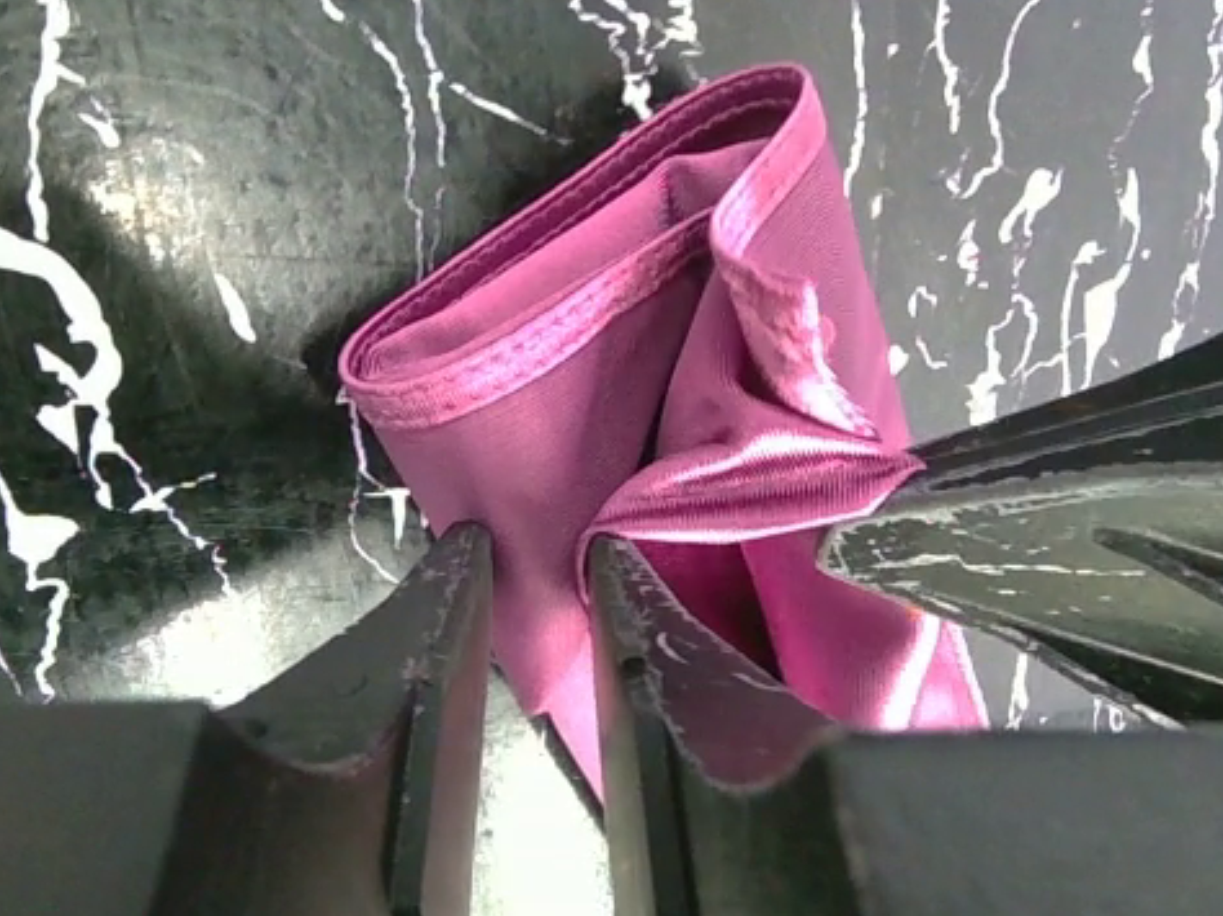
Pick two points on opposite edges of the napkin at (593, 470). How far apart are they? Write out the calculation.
Real span ≈ 7.3 cm
Opposite edges: (424, 518), (897, 387)
Span in pixels = √((897 − 424)² + (518 − 387)²) = 491 px
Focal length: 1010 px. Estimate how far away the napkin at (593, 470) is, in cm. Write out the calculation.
Distance = focal length × real span / span in pixels = 1010 × 7.3 / 491 = 15.0 cm
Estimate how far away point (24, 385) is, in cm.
12.6
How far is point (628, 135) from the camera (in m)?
0.154
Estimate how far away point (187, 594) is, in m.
0.145
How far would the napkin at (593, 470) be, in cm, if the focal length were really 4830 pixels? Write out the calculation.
Distance = focal length × real span / span in pixels = 4830 × 7.3 / 491 = 71.8 cm
